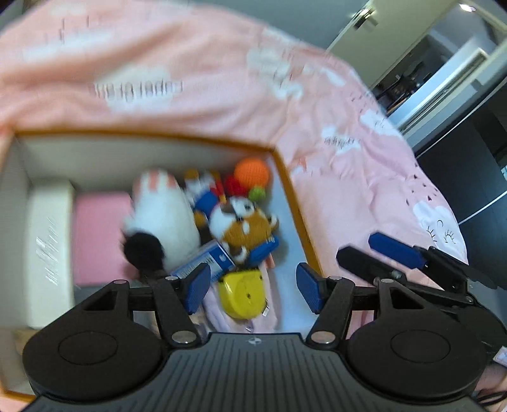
Viewing this photo on a small screen that starts at the top and scrolls down, which of the white plush toy near (161, 232) or the orange ball near (252, 170) comes into view first?

the orange ball

Does the orange ball near (252, 170) sit sideways between the white plush toy near (161, 232) and the image's left edge?

no

If the image were displayed upside down on a monitor, which of the orange ball near (252, 170) or the white plush toy near (161, 232) would a viewer see further down the screen?

the orange ball

As the camera sees it, on which side, right or left, is the white plush toy near (161, 232) free to be touched without a sideways swipe also catching the orange ball near (252, 170)?

left

